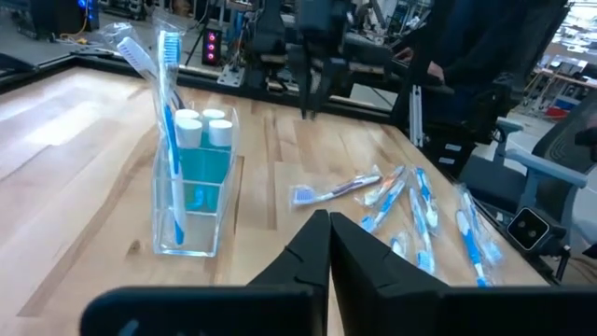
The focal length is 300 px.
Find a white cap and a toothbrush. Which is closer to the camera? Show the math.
White cap: at (220, 126), depth ≈ 24.2 cm
Toothbrush: at (461, 217), depth ≈ 40.0 cm
Depths: 24.2 < 40.0
Answer: white cap
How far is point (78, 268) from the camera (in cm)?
21.5
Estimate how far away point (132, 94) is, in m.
0.543
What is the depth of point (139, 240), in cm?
25.2
